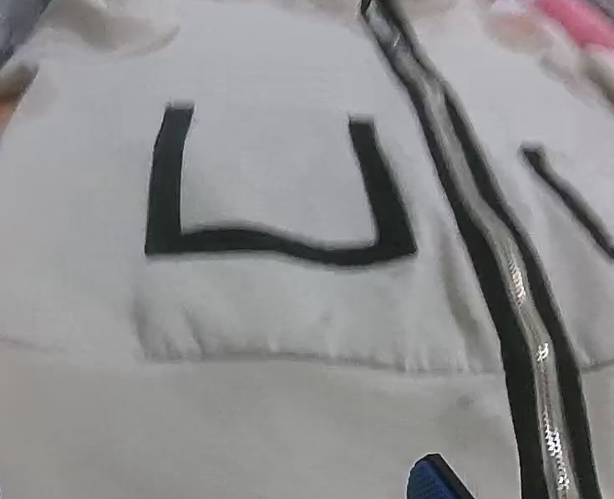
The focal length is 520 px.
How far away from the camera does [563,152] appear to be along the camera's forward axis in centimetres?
34.0

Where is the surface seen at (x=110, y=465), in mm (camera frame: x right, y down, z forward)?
(-61, 68, 144)

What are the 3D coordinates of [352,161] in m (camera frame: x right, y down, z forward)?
(0.025, -0.047, 0.273)

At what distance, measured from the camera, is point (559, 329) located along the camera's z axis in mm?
210

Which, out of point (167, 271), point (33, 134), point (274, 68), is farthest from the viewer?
point (274, 68)

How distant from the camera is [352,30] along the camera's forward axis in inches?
16.86

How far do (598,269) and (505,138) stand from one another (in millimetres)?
120

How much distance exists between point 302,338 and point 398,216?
0.296 feet

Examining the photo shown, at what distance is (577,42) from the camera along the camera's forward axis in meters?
0.58

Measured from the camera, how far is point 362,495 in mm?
155

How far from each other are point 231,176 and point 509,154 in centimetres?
18.7

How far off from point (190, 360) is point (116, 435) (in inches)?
1.47

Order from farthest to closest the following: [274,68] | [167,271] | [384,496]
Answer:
[274,68]
[167,271]
[384,496]

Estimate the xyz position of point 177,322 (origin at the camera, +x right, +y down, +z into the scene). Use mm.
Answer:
(-47, 26, 181)

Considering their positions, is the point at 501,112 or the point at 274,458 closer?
the point at 274,458

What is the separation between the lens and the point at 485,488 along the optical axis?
16.1 cm

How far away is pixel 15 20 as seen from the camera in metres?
1.36

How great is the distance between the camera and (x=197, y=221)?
0.22 m

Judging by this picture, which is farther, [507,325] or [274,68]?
[274,68]

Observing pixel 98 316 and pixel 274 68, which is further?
pixel 274 68

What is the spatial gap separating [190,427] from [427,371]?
0.289ft

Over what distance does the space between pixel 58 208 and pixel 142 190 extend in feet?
0.13

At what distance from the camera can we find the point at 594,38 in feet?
1.89
